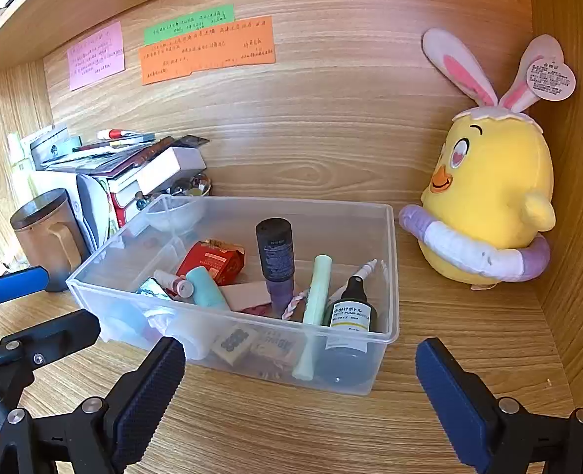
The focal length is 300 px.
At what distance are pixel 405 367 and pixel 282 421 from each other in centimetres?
10.4

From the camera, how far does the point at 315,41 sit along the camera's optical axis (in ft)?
1.019

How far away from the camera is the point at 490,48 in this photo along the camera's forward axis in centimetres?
24.9

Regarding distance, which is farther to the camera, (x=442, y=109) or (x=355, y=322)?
(x=442, y=109)

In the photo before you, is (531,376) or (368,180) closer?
(531,376)

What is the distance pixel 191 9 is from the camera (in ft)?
1.014

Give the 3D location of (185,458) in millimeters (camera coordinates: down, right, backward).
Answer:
(149, -74, -157)

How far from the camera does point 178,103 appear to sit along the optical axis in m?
0.393

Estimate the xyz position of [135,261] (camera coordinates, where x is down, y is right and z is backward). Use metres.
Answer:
(0.024, -0.168, -0.297)

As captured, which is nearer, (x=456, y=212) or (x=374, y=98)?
(x=456, y=212)

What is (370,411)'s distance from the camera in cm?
18.3

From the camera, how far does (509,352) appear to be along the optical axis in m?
0.202

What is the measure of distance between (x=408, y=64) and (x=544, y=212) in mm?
236

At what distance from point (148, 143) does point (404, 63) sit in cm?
35.4

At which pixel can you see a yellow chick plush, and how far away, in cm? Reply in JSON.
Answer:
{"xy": [492, 198], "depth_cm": 20.6}

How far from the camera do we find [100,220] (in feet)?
1.218

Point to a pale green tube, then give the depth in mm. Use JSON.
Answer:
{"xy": [318, 291], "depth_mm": 244}

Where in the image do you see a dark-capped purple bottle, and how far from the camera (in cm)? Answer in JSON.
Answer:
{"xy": [276, 257], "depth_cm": 22.2}

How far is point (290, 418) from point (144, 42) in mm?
495

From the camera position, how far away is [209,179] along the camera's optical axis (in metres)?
0.415
